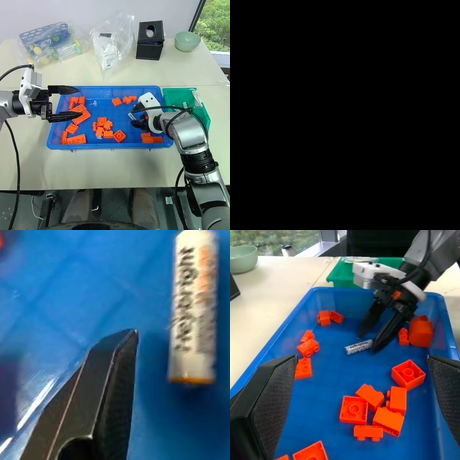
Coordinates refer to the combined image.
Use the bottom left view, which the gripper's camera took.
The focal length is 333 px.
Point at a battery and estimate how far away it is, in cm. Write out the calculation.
Location: (194, 305)
Edges: (172, 304), (217, 307)
Apparent size = sqrt((217 - 172)**2 + (307 - 304)**2) = 45 px
True size ~ 1.5 cm
Depth = focal length * true size / apparent size = 333 * 1.5 / 45 = 11.1 cm
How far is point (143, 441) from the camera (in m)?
0.104
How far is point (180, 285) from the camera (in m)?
0.111
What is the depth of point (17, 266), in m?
0.133
